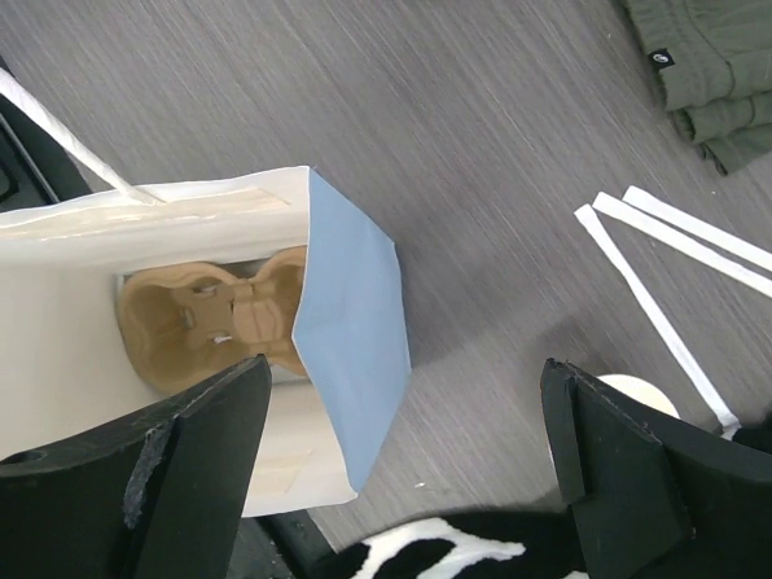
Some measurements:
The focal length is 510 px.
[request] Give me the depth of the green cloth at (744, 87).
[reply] The depth at the green cloth is 0.360 m.
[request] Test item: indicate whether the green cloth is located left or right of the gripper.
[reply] With respect to the fingers, the green cloth is located on the right.
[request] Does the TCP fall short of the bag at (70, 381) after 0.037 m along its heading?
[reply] yes
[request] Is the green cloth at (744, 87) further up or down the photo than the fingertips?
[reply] The green cloth at (744, 87) is further up in the photo.
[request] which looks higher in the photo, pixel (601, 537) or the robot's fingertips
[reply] In the photo, the robot's fingertips appear higher than pixel (601, 537).
